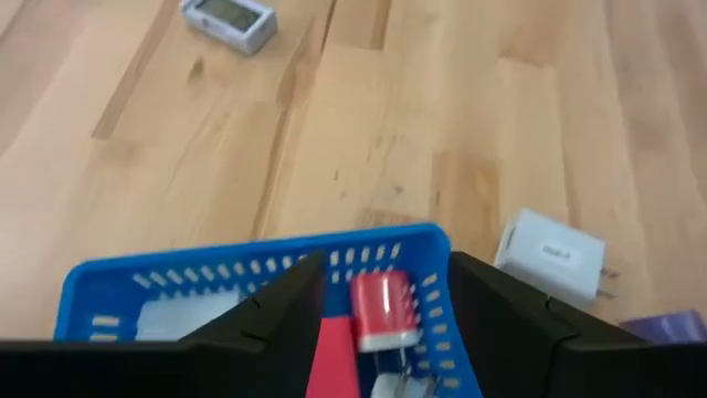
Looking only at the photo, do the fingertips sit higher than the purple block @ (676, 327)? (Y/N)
Y.
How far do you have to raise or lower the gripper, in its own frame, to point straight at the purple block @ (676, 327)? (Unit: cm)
You'd move 5.9 cm down.
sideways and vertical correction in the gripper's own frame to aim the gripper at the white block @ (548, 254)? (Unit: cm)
To center the white block @ (548, 254) on the tool axis, the gripper moves 8.9 cm to the right and 3.3 cm down.
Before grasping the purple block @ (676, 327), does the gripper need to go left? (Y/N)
N
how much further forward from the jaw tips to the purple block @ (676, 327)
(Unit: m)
The purple block @ (676, 327): 0.042 m.
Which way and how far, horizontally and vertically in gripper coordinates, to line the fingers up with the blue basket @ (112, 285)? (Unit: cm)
The gripper should go 11.0 cm to the left and 2.6 cm down.
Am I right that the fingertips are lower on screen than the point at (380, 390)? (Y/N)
N.
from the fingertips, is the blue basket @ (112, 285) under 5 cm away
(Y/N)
N
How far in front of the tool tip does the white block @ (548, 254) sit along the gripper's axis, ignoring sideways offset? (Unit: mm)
About 67 mm, forward only.
